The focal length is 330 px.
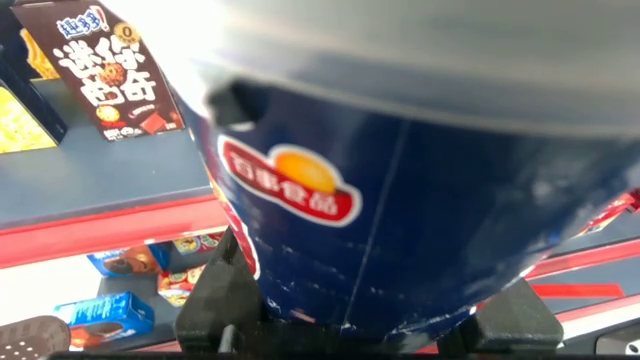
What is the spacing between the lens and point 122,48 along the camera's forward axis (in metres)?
0.311

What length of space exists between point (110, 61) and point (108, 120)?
78 mm

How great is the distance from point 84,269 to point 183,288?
0.851ft

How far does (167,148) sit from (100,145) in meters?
0.080

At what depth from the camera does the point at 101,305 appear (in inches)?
23.53

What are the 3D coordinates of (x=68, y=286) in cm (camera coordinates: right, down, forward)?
(-52.0, 21.1, 67.1)

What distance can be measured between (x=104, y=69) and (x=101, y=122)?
72mm

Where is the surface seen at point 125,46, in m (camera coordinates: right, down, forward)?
(-0.185, -0.132, 0.309)

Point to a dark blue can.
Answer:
(430, 180)

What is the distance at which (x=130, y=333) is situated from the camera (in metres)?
0.630

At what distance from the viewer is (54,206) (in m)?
0.336

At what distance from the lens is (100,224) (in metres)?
0.340

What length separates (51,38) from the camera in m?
0.291

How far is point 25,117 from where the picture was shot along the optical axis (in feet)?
1.144

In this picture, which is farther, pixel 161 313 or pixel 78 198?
pixel 161 313

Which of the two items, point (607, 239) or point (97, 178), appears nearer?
point (97, 178)

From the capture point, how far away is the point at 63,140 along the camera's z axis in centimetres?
38.7
